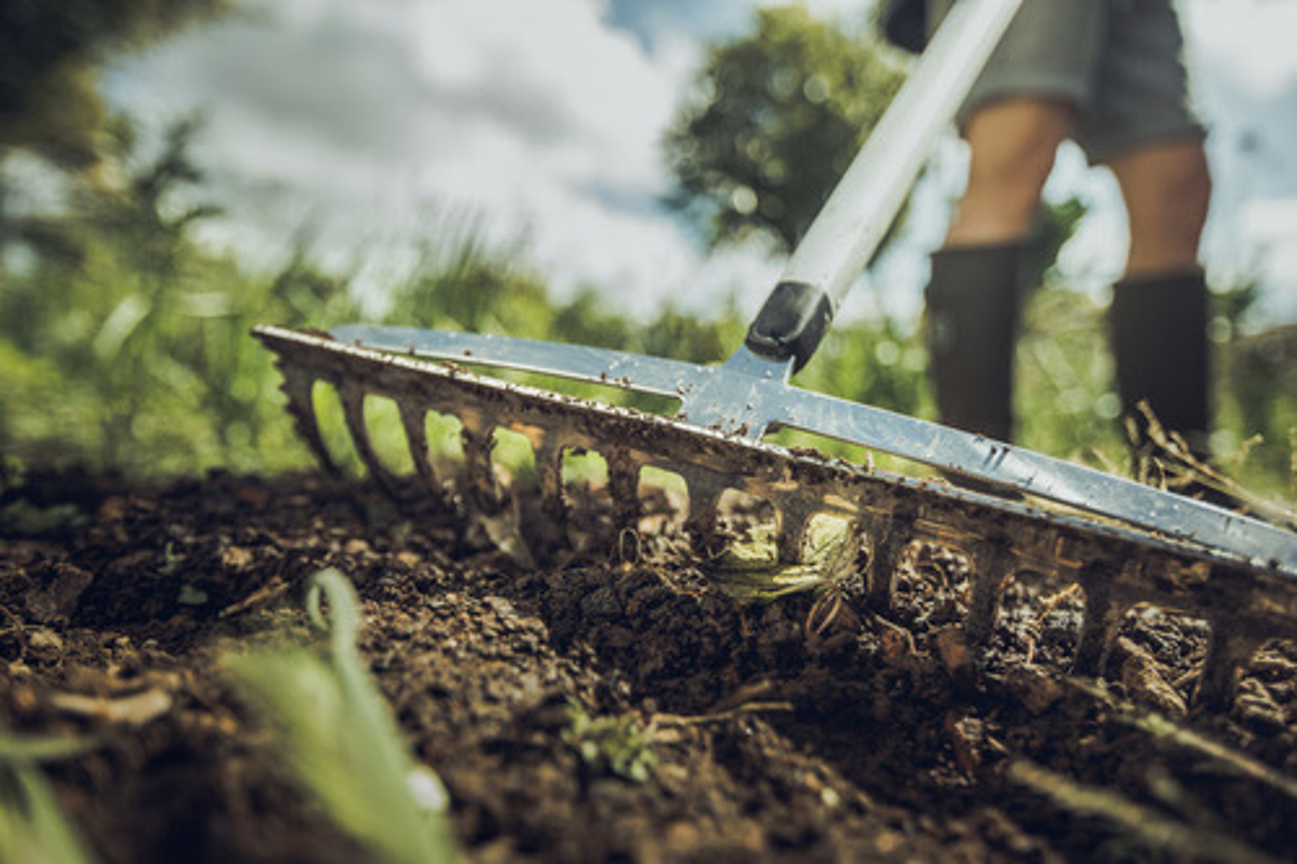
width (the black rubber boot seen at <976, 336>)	11.5 cm.
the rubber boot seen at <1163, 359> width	13.3 cm.
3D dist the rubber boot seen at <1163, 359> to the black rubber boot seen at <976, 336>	30.2 cm.
